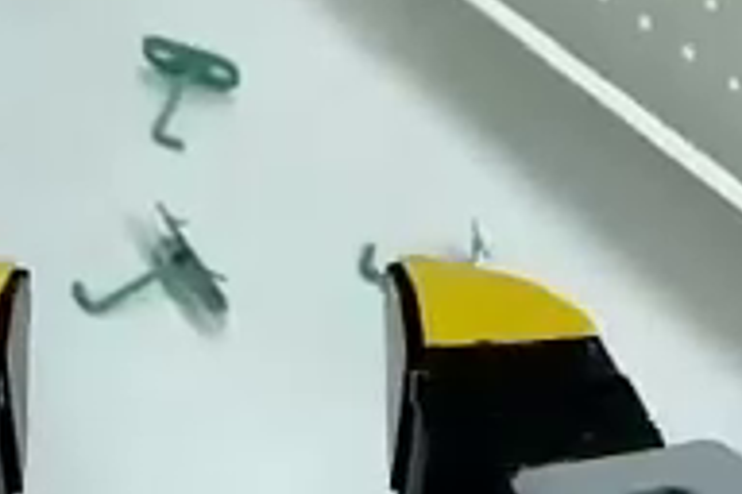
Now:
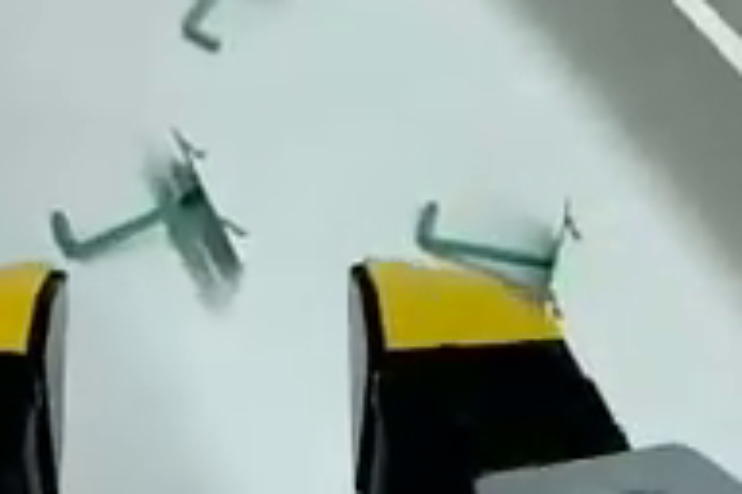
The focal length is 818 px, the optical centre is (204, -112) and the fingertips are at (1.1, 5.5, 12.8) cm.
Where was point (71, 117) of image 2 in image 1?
[60, 207]
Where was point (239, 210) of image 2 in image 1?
[220, 262]
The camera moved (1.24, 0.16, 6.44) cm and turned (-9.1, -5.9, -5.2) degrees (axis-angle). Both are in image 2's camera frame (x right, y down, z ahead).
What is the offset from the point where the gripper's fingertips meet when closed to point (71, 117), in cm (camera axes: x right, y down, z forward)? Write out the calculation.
In image 1: (60, 207)
Lens distortion: too large to triangulate
Depth by eye ≈ 23.2 cm
Right of the camera ≈ -3.9 cm
Down from the camera ≈ 6.8 cm
Offset = (right, down, depth) − fingertips = (-3.9, 6.8, 23.2) − (1.1, 5.5, 12.8) = (-5.0, 1.3, 10.4) cm
If I closed now, would that point be between the fingertips? no
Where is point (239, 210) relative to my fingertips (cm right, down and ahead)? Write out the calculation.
In image 1: (220, 262)
Lens distortion: too large to triangulate
Depth by eye ≈ 21.0 cm
Right of the camera ≈ 1.0 cm
Down from the camera ≈ 8.8 cm
Offset = (right, down, depth) − fingertips = (1.0, 8.8, 21.0) − (1.1, 5.5, 12.8) = (-0.1, 3.3, 8.2) cm
If I closed now, would that point be between the fingertips? no
